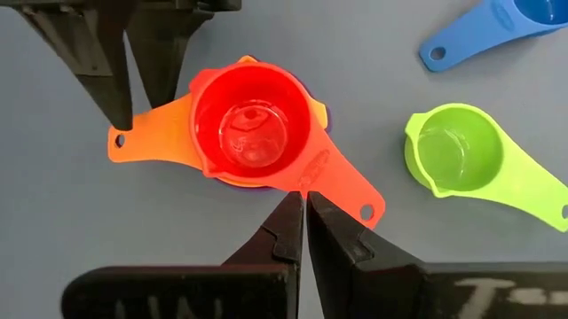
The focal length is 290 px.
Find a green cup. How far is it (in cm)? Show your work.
Pixel: (468, 162)
Endpoints: (406, 138), (558, 179)
Size in the image = √((558 − 406)² + (179 − 138)²) = 157 px
Actual size ≈ 11.2 cm
Distance from the camera = focal length × actual size ÷ size in the image = 290 × 11.2 ÷ 157 = 20.7 cm
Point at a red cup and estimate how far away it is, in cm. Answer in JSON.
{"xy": [264, 145], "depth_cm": 18.5}
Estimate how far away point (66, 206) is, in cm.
23.9
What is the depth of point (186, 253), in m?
0.229
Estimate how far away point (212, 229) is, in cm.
23.1
